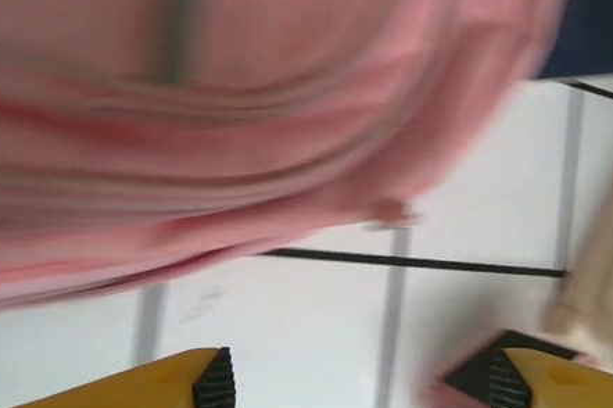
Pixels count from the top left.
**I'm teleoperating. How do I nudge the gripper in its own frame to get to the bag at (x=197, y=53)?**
left 5.3 centimetres, up 2.8 centimetres, forward 10.9 centimetres

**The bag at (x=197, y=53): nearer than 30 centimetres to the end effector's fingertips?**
yes

